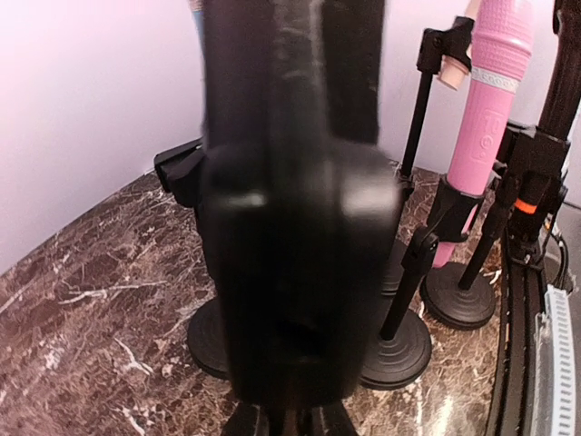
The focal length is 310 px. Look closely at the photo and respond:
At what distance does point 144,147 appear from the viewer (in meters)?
0.65

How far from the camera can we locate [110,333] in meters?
0.32

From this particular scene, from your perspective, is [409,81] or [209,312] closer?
[209,312]

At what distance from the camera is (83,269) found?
16.00 inches

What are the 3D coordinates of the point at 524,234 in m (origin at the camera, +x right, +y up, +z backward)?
(0.412, -0.027, -0.420)

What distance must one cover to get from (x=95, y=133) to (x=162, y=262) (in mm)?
320

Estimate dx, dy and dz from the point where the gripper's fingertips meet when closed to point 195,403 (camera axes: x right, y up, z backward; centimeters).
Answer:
(-8.9, -12.9, -17.2)

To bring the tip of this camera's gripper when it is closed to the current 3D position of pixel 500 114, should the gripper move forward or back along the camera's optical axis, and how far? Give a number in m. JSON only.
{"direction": "forward", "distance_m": 0.078}

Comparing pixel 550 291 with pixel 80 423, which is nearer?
pixel 80 423

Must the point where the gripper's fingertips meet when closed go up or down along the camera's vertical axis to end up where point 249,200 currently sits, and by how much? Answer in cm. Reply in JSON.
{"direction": "up", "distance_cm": 5.6}

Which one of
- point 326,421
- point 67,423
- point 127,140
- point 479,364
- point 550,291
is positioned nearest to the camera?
point 326,421

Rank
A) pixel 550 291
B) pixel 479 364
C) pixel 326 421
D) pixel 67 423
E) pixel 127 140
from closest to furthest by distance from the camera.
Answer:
pixel 326 421 < pixel 67 423 < pixel 479 364 < pixel 550 291 < pixel 127 140

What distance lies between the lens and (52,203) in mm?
479

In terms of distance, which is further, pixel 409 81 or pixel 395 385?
pixel 409 81

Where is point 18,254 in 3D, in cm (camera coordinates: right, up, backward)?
(-49.3, -6.6, -43.2)

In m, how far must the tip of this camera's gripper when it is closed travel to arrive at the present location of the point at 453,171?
0.20

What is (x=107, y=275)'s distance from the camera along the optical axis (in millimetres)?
399

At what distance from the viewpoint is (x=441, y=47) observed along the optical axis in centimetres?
22.8

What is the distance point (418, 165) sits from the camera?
72.3 cm

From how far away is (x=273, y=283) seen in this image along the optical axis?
0.137ft

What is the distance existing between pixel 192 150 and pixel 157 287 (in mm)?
259

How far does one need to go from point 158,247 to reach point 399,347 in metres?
0.36

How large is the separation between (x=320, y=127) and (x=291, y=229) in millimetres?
14

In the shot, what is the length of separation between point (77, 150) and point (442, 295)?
0.65 metres

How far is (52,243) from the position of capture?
1.482 ft

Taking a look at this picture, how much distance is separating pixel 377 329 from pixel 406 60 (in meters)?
0.59

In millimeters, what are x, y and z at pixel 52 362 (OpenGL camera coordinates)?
(-281, -175, -278)
